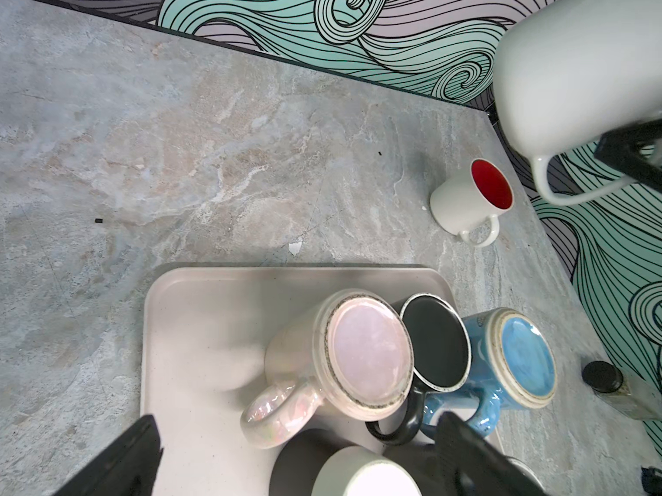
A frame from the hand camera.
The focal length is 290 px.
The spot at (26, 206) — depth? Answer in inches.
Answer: Approximately 9.2 in
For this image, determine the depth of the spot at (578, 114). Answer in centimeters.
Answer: Approximately 20.1 cm
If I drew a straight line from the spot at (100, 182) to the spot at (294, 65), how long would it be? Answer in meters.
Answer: Approximately 0.394 m
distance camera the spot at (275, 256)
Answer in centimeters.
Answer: Approximately 33.9 cm
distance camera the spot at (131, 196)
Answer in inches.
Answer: Approximately 11.1 in
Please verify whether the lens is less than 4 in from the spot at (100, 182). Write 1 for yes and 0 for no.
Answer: 0
